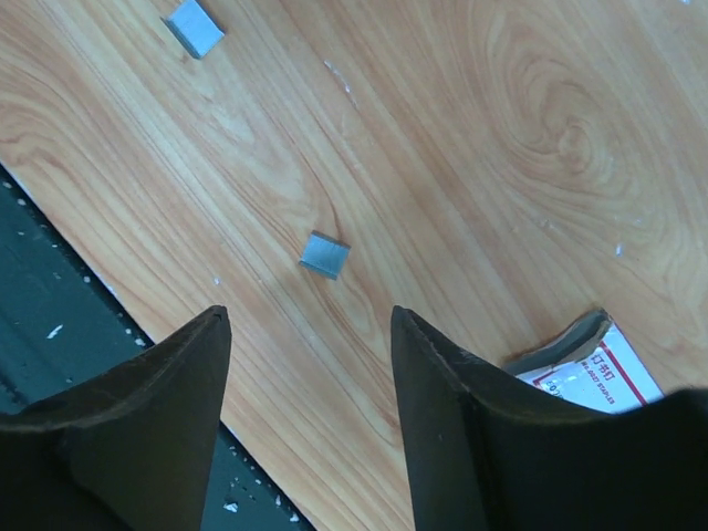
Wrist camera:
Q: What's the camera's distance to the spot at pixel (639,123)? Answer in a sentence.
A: From where the picture was taken, the spot at pixel (639,123) is about 6.2 inches away.
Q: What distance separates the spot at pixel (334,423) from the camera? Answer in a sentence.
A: The camera is separated from the spot at pixel (334,423) by 7.5 inches.
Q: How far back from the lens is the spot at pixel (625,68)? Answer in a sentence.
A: From the lens, the spot at pixel (625,68) is about 6.0 inches away.
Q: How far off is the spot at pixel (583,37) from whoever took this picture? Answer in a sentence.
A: In this image, the depth of the spot at pixel (583,37) is roughly 5.9 inches.
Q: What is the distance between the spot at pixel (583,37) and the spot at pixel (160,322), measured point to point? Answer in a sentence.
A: The 3D distance between the spot at pixel (583,37) and the spot at pixel (160,322) comes to 6.9 inches.
